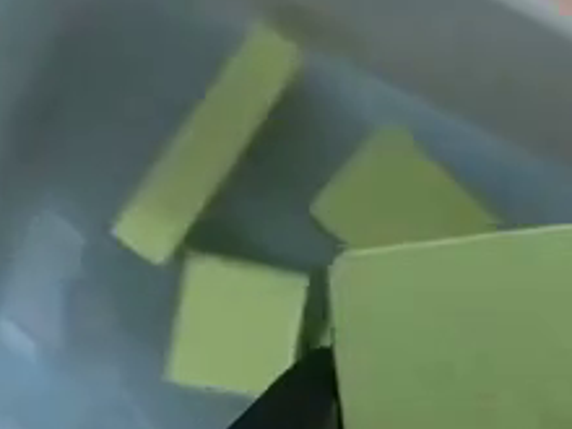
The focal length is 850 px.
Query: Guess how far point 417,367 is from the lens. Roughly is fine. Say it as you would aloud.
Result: nine centimetres
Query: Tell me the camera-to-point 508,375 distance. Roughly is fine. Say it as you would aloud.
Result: nine centimetres
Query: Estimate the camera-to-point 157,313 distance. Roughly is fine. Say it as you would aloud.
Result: twenty-four centimetres
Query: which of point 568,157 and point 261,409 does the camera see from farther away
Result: point 568,157
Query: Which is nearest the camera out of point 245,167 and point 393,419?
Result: point 393,419
